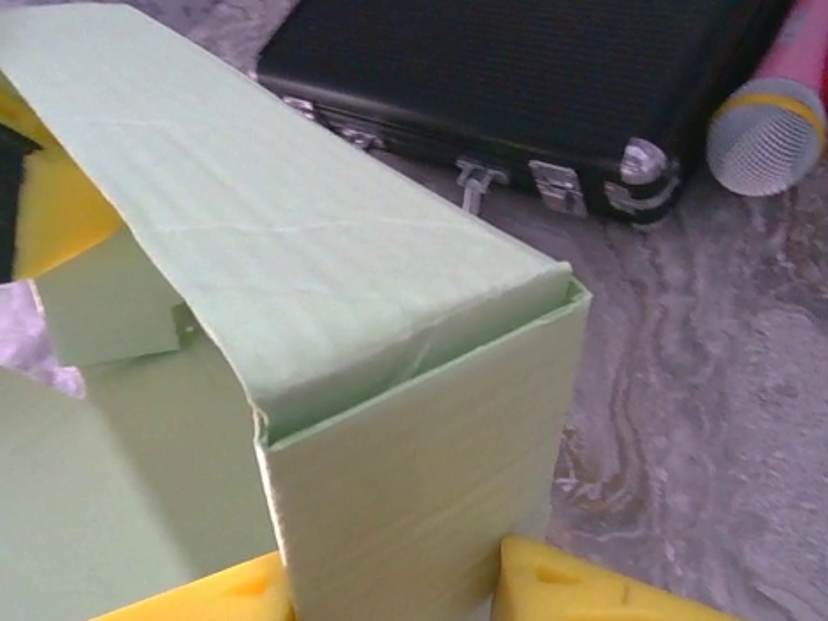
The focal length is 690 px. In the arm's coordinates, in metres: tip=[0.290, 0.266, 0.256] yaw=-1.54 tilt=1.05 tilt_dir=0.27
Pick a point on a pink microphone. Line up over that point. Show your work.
Pink microphone: at (777, 99)
Where the gripper would land: (400, 579)
Gap right in the image ≈ 0.121 m
Gap up in the image ≈ 0.231 m
Image right, in the arm's axes = (cos(yaw), sin(yaw)) = (cos(-1.54), sin(-1.54)) = (0.031, -1.000)
Image up, in the arm's axes = (-sin(yaw), cos(yaw)) = (1.000, 0.031)
Move = gap right × image right + gap up × image up = 0.121 × (0.031, -1.000) + 0.231 × (1.000, 0.031) = (0.235, -0.114) m
New position = tip + move = (0.290, 0.266) + (0.235, -0.114) = (0.525, 0.152) m
Distance to move = √(0.235² + (-0.114)²) = 0.261 m
Already lined up (within 0.02 m)? 0.261 ≥ 0.02, so no
